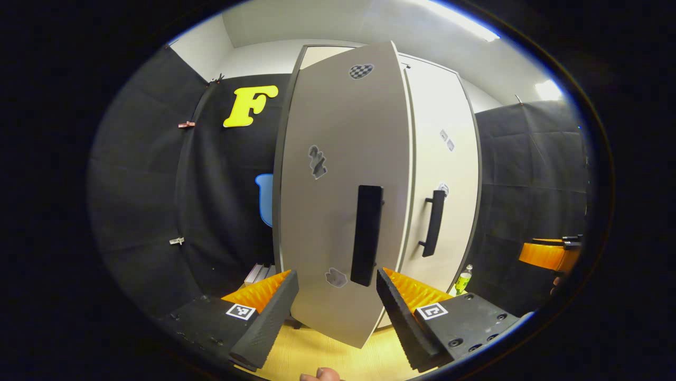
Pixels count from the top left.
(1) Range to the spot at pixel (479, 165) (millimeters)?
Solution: roughly 320 mm
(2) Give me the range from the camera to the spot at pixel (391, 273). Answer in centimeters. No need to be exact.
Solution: roughly 13 cm
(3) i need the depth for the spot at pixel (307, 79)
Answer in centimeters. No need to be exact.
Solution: roughly 32 cm
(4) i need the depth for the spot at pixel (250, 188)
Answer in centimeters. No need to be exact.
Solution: roughly 80 cm
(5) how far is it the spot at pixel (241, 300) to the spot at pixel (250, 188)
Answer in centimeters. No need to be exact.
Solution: roughly 83 cm
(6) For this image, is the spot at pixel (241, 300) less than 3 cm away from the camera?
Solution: no
